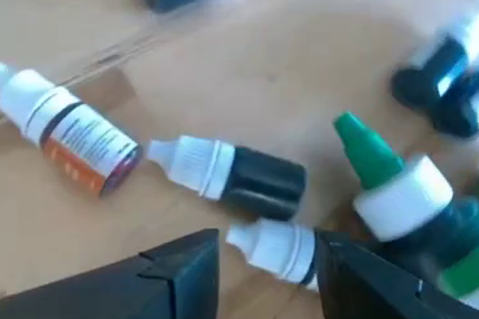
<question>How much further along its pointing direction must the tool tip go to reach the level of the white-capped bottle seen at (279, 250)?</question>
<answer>1.3 cm.</answer>
